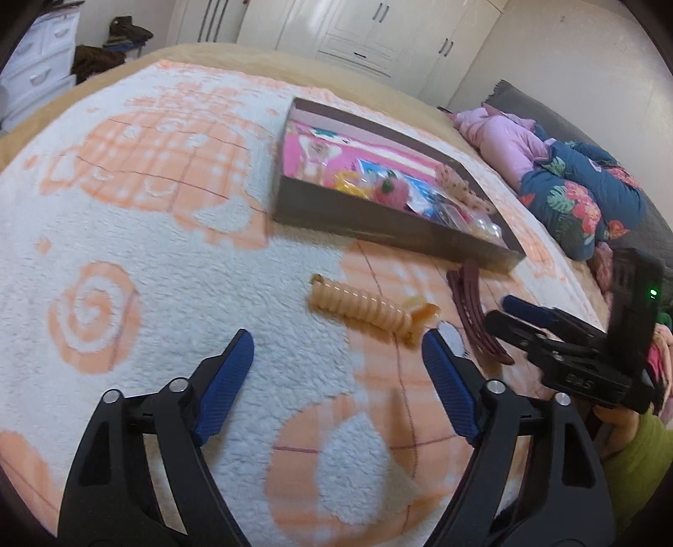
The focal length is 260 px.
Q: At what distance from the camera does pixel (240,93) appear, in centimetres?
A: Approximately 34.0 cm.
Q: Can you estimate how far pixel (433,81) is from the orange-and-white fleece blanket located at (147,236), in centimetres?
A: About 303.6 cm.
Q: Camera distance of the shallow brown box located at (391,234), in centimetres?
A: It's roughly 20.7 cm from the lens.
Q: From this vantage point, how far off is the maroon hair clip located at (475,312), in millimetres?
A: It's 189 mm away.
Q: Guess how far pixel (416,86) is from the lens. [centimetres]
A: Maybe 216.4 cm.
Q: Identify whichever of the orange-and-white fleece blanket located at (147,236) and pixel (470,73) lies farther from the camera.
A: Pixel (470,73).
